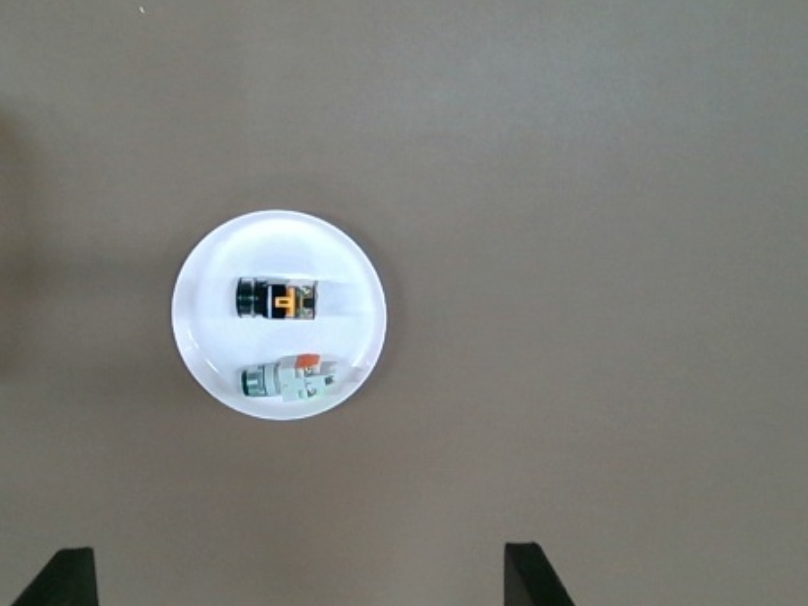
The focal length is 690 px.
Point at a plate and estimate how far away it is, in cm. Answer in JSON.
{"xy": [272, 245], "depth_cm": 59.1}
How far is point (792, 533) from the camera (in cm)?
63.3
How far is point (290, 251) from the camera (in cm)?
59.2
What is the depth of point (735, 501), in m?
0.629
